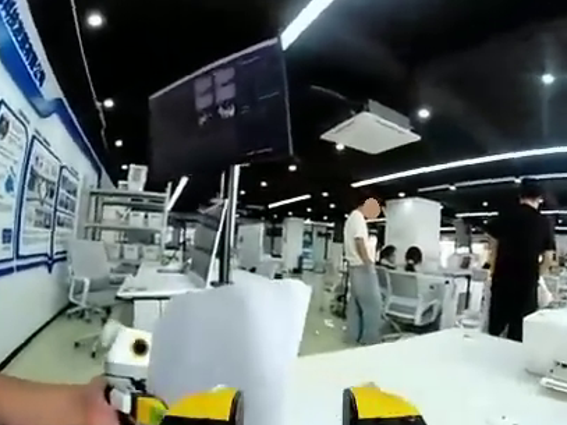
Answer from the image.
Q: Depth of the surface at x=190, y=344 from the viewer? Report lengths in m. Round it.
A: 0.25
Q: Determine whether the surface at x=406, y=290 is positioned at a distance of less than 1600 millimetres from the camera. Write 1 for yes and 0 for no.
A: 0
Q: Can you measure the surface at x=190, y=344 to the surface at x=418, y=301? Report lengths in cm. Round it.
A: 281
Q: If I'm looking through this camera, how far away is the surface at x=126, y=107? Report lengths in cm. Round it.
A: 352
